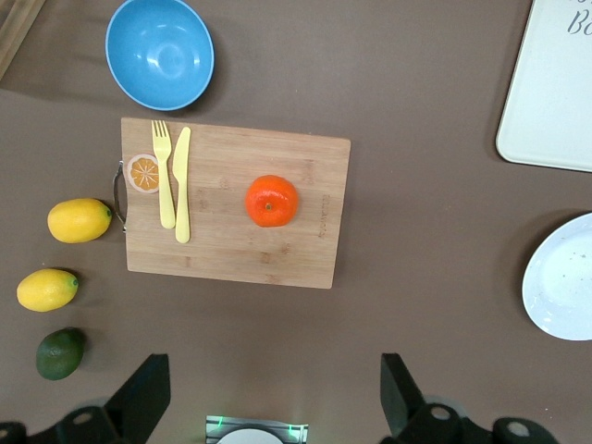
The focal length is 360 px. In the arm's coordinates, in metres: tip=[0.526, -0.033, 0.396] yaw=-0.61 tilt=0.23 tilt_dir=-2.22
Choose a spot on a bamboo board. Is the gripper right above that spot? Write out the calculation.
Bamboo board: pixel (228, 249)
Where the gripper would land: (293, 188)
Error right in the image ≈ -0.105 m
Error up in the image ≈ -0.099 m
Image right, in the arm's axes = (cos(yaw), sin(yaw)) = (cos(-0.61), sin(-0.61)) = (0.820, -0.573)
Image up, in the arm's axes = (-sin(yaw), cos(yaw)) = (0.573, 0.820)
Move = error right × image right + error up × image up = -0.105 × (0.820, -0.573) + (-0.099) × (0.573, 0.820) = (-0.143, -0.021) m
Target = tip + move = (0.526, -0.033) + (-0.143, -0.021) = (0.383, -0.054) m
Length of the move = √((-0.143)² + (-0.021)²) = 0.145 m
Lined up (within 0.02 m)? 0.145 ≥ 0.02, so no
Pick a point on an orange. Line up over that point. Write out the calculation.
Orange: pixel (272, 198)
Where the gripper would land: (293, 188)
Error right in the image ≈ -0.028 m
Error up in the image ≈ -0.005 m
Image right, in the arm's axes = (cos(yaw), sin(yaw)) = (cos(-0.61), sin(-0.61)) = (0.820, -0.573)
Image up, in the arm's axes = (-sin(yaw), cos(yaw)) = (0.573, 0.820)
Move = error right × image right + error up × image up = -0.028 × (0.820, -0.573) + (-0.005) × (0.573, 0.820) = (-0.026, 0.012) m
Target = tip + move = (0.526, -0.033) + (-0.026, 0.012) = (0.500, -0.021) m
Length of the move = √((-0.026)² + 0.012²) = 0.029 m
Lined up before moving (within 0.02 m)? 0.029 ≥ 0.02, so no
